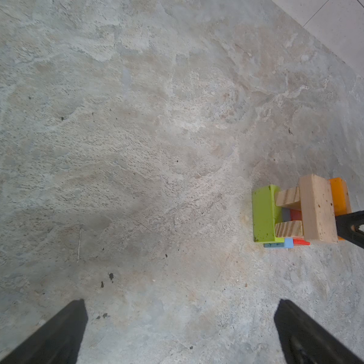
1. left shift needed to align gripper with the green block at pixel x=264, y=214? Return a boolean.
False
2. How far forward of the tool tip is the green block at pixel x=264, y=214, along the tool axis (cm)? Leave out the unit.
13.6
